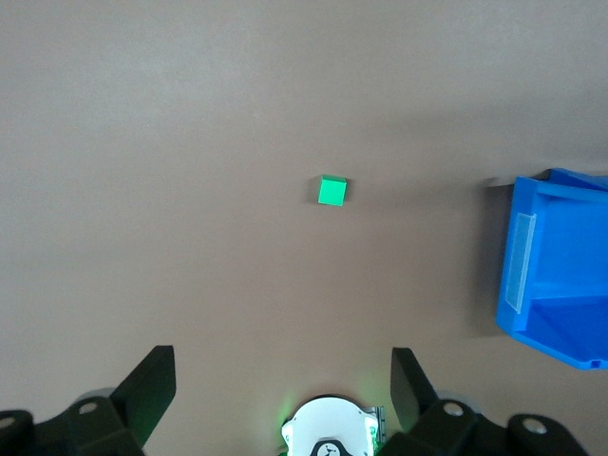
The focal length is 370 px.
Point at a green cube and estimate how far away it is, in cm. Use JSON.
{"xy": [332, 189], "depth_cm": 52.7}
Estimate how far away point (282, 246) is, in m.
0.578
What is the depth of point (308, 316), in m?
0.621
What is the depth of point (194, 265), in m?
0.592
